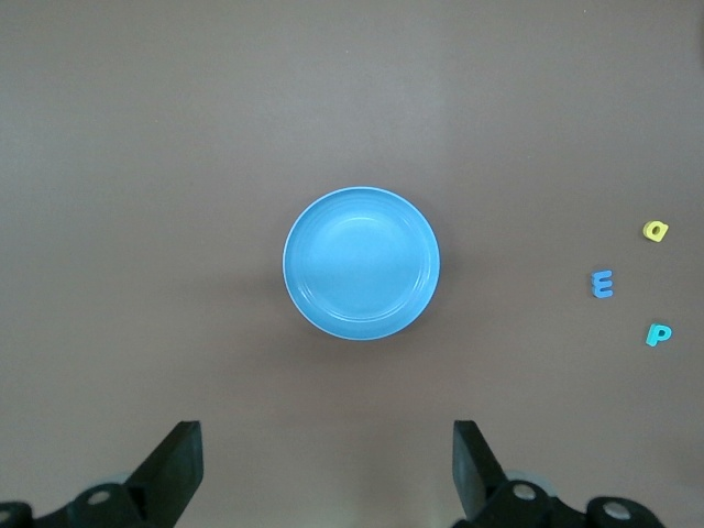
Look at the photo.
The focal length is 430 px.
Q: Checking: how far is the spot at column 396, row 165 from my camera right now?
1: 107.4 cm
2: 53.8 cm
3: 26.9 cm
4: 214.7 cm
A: 2
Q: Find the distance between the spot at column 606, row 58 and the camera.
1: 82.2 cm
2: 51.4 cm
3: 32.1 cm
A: 2
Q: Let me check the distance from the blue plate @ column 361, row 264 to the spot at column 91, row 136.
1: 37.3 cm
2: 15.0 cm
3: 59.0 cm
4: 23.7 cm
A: 1
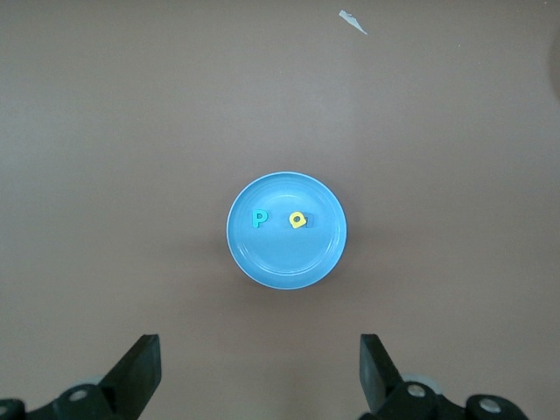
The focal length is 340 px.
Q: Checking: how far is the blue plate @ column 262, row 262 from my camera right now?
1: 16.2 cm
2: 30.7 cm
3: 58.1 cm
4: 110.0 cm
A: 3
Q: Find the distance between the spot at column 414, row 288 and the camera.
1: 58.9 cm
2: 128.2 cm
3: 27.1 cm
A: 1
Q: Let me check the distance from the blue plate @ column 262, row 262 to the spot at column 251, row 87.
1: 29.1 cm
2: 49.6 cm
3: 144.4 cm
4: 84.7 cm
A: 1
